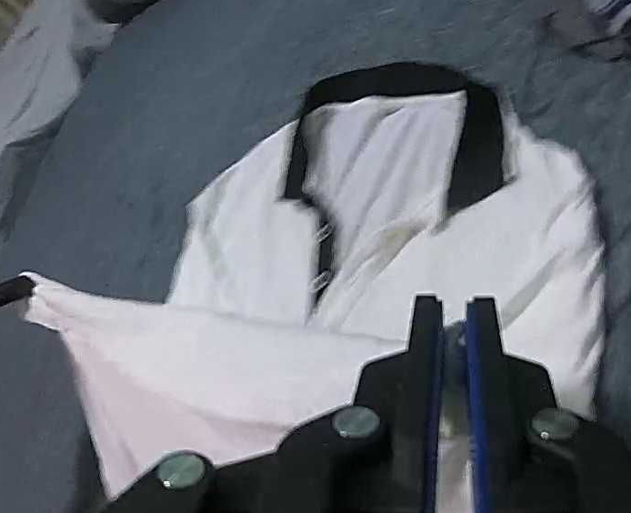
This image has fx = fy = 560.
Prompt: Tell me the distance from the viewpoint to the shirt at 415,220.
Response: ~422 millimetres

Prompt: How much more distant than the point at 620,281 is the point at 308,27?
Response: ~360 millimetres

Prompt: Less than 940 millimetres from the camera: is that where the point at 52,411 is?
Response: Yes

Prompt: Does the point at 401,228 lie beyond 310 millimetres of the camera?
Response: Yes

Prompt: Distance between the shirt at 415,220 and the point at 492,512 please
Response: ~361 millimetres

